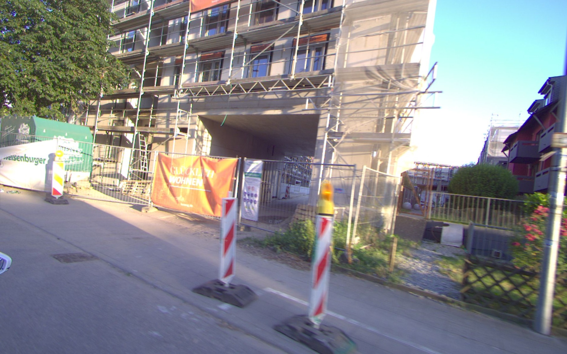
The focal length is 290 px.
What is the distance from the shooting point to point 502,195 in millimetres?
11166

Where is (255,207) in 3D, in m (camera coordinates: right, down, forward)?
(-0.81, 0.60, 7.91)

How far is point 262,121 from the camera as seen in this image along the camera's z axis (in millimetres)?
13659

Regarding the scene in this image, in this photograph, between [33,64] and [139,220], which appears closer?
[139,220]

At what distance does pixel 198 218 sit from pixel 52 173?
14.9 feet

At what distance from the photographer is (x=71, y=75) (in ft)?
40.3

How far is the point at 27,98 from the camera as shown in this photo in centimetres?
1317

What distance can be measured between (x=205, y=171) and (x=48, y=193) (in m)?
6.44

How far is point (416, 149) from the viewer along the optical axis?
8.45 m

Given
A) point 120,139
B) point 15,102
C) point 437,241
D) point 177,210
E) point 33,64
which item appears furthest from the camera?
point 120,139

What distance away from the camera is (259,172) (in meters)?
7.89

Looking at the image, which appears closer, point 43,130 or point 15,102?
point 43,130

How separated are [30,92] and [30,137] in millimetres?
3651

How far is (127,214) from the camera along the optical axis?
8778 millimetres

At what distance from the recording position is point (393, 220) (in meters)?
10.7

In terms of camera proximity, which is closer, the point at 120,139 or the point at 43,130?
the point at 43,130

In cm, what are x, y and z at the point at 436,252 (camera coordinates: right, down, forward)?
(418, 180, 802)

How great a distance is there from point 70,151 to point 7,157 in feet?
5.96

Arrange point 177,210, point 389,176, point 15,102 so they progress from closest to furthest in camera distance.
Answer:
point 389,176 → point 177,210 → point 15,102

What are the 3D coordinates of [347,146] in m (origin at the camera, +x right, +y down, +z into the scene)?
(2.18, -1.30, 10.12)

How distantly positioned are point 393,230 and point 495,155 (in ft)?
135

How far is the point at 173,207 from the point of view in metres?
9.31

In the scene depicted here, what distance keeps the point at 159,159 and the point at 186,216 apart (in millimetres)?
2071
